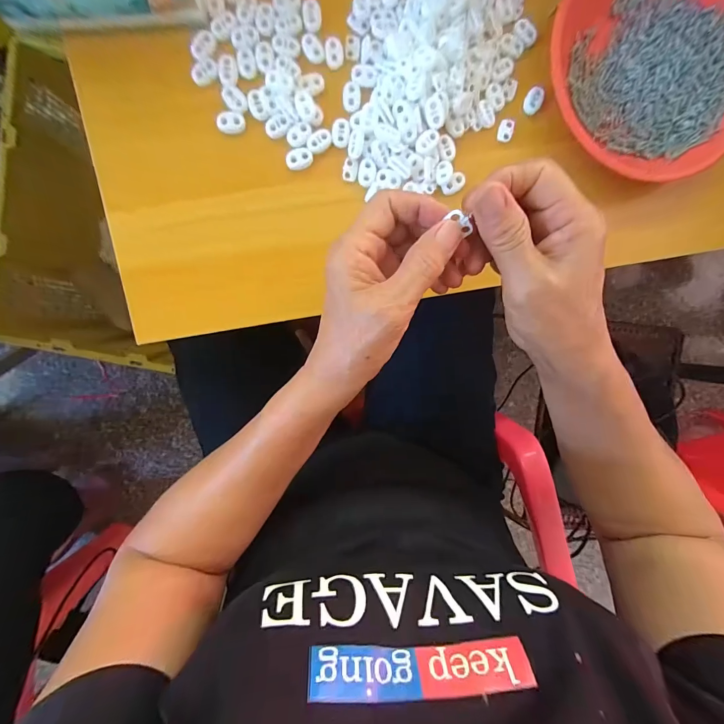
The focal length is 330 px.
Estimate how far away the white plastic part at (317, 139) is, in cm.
28.1
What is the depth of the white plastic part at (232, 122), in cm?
27.5
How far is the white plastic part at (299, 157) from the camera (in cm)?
28.3
